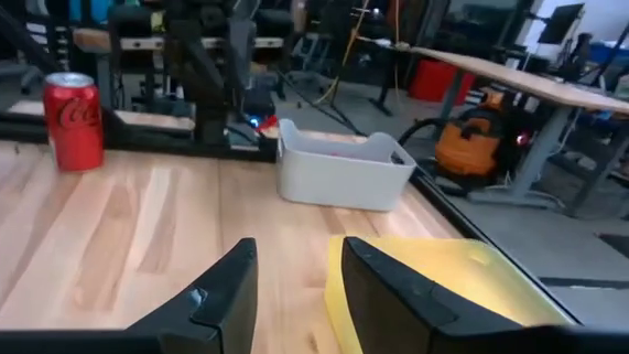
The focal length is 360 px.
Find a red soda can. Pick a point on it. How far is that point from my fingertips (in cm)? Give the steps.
Where the fingertips would meet: at (310, 258), depth ≈ 10.9 cm
Red soda can: at (73, 105), depth ≈ 43.9 cm
Ahead = object depth - fingertip depth = 43.9 - 10.9 = 33.0 cm
Right of the fingertips ≈ -25.9 cm
Down from the fingertips ≈ -13.1 cm
Straight-line distance = √(ahead² + right² + down²) = √(33.0² + (-25.9)² + (-13.1)²) = 43.9 cm
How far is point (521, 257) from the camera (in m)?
2.052
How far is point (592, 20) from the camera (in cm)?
337.8
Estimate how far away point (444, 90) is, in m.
4.747
